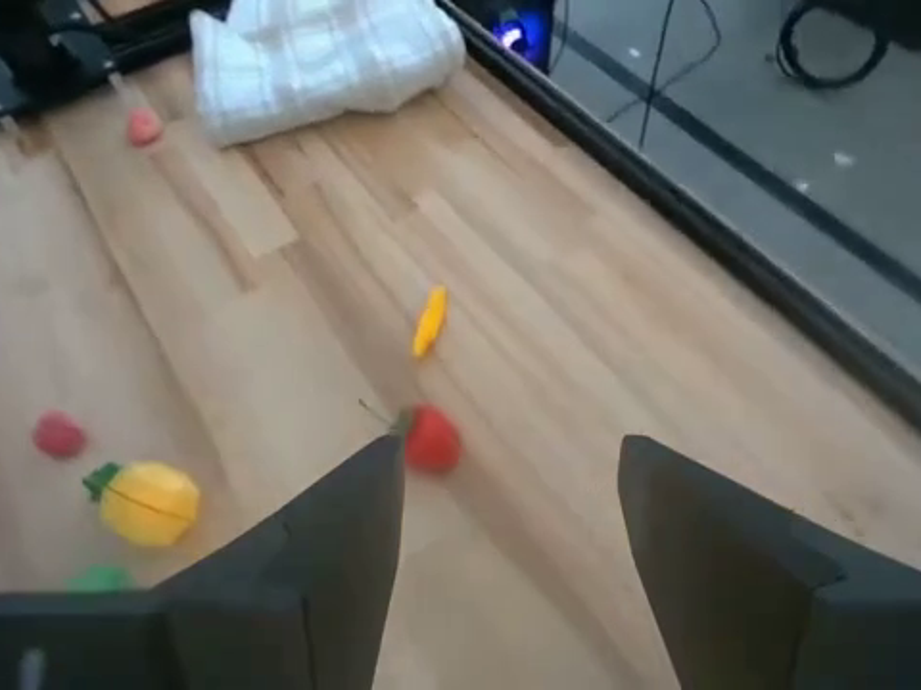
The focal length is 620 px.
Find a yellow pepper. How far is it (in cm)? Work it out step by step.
Pixel: (146, 497)
Endpoints: (98, 504), (198, 504)
Apparent size = 198 - 98 = 100 px
Actual size ~ 5.6 cm
Depth = focal length * actual size / apparent size = 620 * 5.6 / 100 = 34.7 cm
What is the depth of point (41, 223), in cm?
53.1
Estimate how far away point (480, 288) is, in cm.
48.0
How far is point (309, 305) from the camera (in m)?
0.47
